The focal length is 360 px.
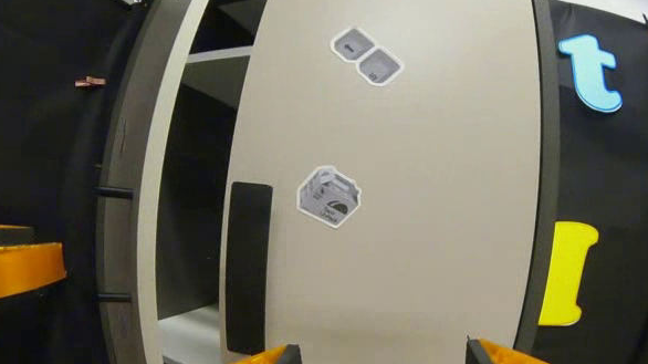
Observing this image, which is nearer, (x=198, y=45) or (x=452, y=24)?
(x=452, y=24)

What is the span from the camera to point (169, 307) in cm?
53.1

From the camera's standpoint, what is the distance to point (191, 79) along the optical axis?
51.1cm

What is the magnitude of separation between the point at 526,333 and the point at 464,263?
3.84 inches

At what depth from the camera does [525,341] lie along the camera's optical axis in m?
0.242

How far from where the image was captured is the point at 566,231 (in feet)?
2.326

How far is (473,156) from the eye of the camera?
0.272 meters

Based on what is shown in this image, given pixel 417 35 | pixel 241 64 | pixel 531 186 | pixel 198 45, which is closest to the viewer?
pixel 531 186

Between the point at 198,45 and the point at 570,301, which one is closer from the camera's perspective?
the point at 198,45

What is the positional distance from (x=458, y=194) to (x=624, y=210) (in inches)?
29.95

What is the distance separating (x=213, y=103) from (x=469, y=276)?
21.10 inches

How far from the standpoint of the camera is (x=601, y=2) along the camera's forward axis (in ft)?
2.482

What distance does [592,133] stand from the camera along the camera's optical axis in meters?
0.708

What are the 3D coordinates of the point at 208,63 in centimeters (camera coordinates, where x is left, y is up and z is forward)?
(16.3, 18.2, 44.3)

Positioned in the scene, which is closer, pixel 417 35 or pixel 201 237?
pixel 417 35

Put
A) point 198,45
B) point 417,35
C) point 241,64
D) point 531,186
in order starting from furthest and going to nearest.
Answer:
1. point 198,45
2. point 241,64
3. point 417,35
4. point 531,186

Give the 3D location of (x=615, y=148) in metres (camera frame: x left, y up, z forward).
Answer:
(-0.747, 0.105, 0.682)

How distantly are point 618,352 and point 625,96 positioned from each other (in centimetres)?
82.5

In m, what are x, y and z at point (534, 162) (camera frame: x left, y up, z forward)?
(-0.177, 0.020, 0.260)

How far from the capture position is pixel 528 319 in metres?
0.246

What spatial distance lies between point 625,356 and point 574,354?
0.610 ft

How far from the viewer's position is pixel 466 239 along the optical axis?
266mm

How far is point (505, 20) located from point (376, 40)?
0.428 ft
